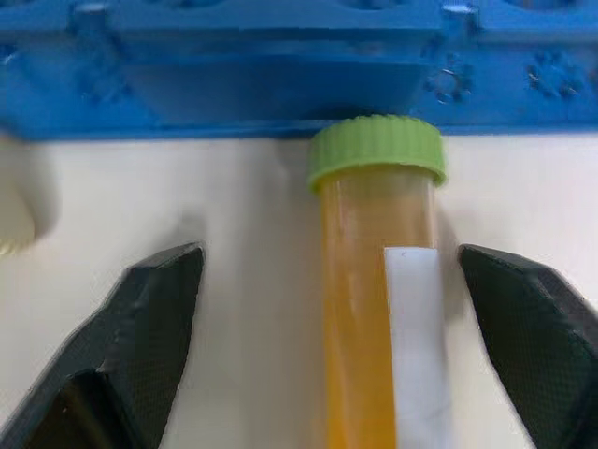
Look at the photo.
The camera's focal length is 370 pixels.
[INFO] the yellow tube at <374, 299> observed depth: 8.3 cm.
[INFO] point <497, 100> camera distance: 10.2 cm.
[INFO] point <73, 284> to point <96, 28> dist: 6.5 cm.
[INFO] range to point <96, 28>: 7.4 cm.
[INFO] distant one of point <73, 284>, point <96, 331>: Point <73, 284>.
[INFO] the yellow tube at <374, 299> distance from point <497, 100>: 6.7 cm.
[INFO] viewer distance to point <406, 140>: 8.6 cm.
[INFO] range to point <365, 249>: 8.5 cm.
